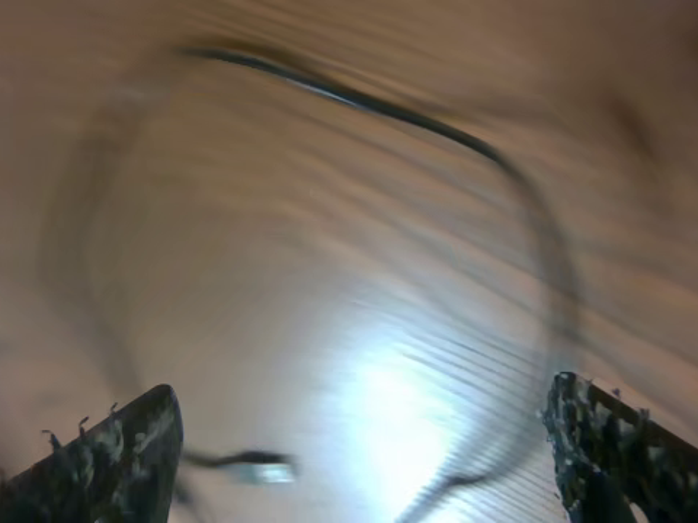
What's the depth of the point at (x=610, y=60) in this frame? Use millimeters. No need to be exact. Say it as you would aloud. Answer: One hundred seventy-six millimetres
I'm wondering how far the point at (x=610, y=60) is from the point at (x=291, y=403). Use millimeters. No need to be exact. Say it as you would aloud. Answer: Two hundred twenty-one millimetres
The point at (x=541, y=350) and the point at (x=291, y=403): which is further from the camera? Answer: The point at (x=291, y=403)
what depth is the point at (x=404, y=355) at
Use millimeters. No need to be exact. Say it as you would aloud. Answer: Two hundred thirty millimetres
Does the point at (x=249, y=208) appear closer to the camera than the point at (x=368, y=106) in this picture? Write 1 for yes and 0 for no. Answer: 0
